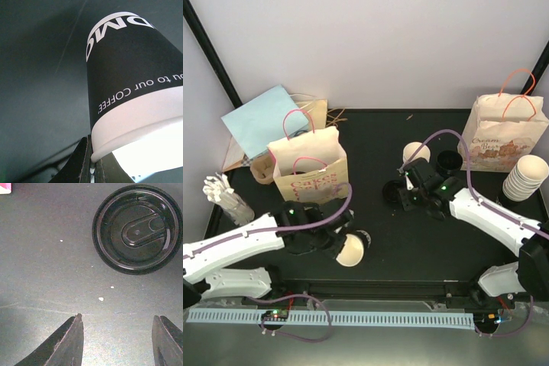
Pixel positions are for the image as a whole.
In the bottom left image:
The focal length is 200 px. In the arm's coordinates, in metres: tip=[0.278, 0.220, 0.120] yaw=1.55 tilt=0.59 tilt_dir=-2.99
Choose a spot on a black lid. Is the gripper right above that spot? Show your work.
Black lid: at (138, 229)
Where the gripper would land: (129, 304)
Gap right in the image ~ 0.010 m
Gap up in the image ~ 0.078 m
Image right, in the arm's axes = (cos(yaw), sin(yaw)) = (cos(1.55), sin(1.55)) = (0.021, 1.000)
Image up, in the arm's axes = (-sin(yaw), cos(yaw)) = (-1.000, 0.021)
Move = gap right * image right + gap up * image up = 0.010 * (0.021, 1.000) + 0.078 * (-1.000, 0.021) = (-0.078, 0.012) m
Goal = tip + move = (0.278, 0.220) + (-0.078, 0.012) = (0.200, 0.232) m
Length of the move = sqrt((-0.078)**2 + 0.012**2) = 0.079 m
Lined up (within 0.02 m)? 0.079 >= 0.02, so no
